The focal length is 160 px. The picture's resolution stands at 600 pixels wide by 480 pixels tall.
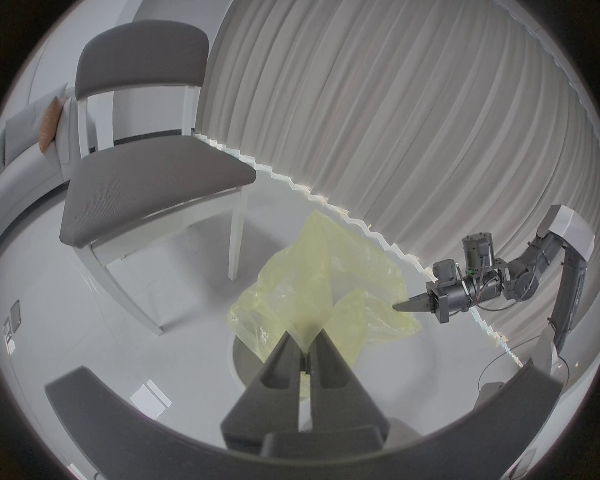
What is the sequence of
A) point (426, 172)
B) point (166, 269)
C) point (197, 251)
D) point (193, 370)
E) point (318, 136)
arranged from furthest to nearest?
point (318, 136), point (426, 172), point (197, 251), point (166, 269), point (193, 370)

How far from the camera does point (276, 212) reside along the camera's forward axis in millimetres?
1027

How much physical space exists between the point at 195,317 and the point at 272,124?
148.2 centimetres

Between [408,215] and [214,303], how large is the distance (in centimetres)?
131.3

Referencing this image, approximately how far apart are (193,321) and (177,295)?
0.118 metres

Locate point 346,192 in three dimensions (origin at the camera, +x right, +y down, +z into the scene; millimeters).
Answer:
(358, -380, 1234)

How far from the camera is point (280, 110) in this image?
1136mm

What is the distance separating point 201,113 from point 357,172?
1.932m

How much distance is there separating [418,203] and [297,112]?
45.40 inches

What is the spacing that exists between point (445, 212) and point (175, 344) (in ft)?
5.236

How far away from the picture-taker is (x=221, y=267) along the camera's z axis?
0.624 meters

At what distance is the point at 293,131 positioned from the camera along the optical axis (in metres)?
1.174

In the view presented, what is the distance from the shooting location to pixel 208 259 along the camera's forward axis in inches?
24.57

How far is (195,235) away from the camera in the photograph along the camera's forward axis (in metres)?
0.678

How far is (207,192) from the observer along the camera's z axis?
0.831 feet

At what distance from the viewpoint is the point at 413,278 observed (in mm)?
1070

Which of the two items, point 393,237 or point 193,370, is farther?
point 393,237

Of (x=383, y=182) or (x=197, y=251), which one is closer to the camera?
(x=197, y=251)

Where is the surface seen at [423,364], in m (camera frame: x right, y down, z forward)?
(0.633, 0.644, 0.581)

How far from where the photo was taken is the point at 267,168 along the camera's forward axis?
1489 millimetres

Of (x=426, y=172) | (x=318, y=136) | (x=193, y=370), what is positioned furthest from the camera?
(x=318, y=136)

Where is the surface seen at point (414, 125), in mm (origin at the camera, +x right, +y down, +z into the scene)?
(742, -755, 789)
